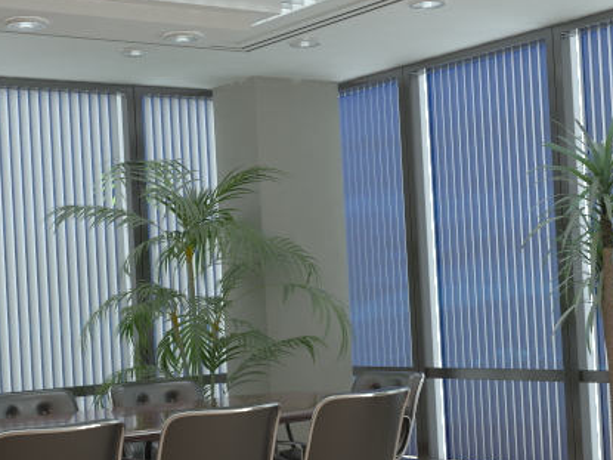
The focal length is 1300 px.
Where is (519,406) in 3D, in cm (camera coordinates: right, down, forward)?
(149, 123, 907)

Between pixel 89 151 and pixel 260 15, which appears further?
pixel 89 151

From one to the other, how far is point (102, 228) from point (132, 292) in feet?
3.36

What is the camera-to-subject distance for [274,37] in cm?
849

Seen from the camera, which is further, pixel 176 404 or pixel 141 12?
pixel 176 404

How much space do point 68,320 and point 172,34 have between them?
314cm

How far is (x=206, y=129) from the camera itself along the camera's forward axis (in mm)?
10579

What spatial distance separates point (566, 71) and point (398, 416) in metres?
2.96

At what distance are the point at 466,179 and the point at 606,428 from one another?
6.94 feet

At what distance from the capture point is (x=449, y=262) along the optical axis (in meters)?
9.64

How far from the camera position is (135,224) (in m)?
9.95

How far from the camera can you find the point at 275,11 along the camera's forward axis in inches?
289

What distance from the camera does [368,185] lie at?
10404 mm

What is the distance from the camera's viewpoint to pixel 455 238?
959cm

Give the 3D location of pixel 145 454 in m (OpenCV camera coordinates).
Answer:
(-0.96, 1.34, 7.74)

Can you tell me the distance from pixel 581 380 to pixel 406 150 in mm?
2321

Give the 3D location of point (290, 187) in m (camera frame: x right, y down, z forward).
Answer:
(-0.12, -0.33, 10.03)

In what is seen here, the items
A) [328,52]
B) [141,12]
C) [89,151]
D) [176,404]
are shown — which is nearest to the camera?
[141,12]

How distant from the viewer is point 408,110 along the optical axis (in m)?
9.77

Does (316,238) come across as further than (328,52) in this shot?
Yes

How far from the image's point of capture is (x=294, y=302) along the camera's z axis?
9.98 metres

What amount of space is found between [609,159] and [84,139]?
4377 millimetres

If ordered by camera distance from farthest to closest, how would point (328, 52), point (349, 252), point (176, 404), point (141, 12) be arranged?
1. point (349, 252)
2. point (328, 52)
3. point (176, 404)
4. point (141, 12)
